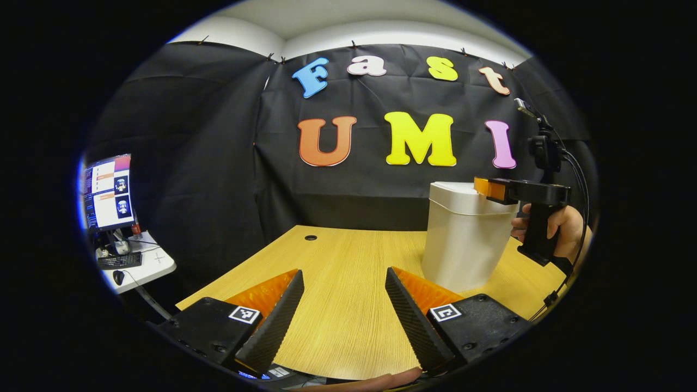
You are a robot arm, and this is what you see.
1. Report the depth value at the garbage bin at <463, 239>.
266 millimeters
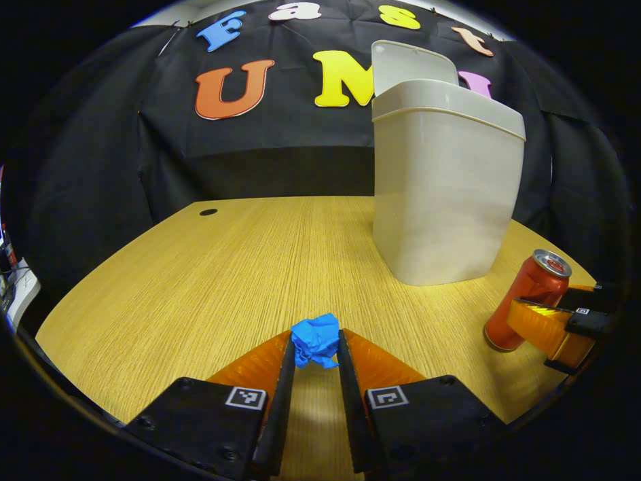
2. Report the depth value at the blue crumpled paper at <316, 340>.
128 millimeters
